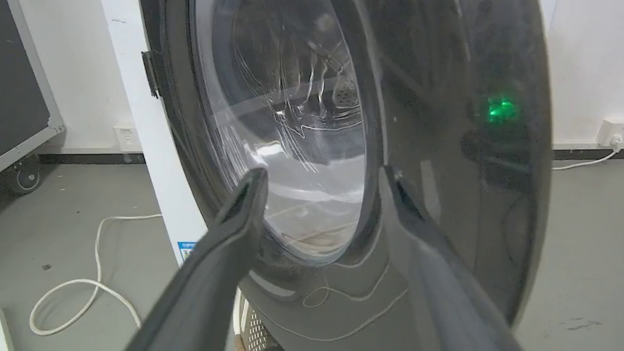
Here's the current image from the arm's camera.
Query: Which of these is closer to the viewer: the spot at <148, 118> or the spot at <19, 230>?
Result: The spot at <148, 118>.
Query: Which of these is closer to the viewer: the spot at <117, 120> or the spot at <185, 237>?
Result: The spot at <185, 237>.
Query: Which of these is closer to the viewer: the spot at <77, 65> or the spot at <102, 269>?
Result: The spot at <102, 269>.
